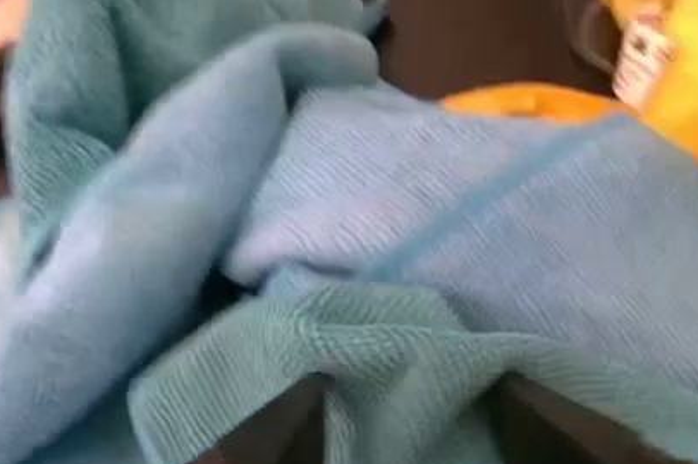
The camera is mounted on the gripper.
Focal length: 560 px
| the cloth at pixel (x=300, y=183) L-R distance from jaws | Left by 3.0 centimeters |
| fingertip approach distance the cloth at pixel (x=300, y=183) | 6.9 centimeters |
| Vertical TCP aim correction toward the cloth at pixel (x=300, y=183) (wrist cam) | Up |
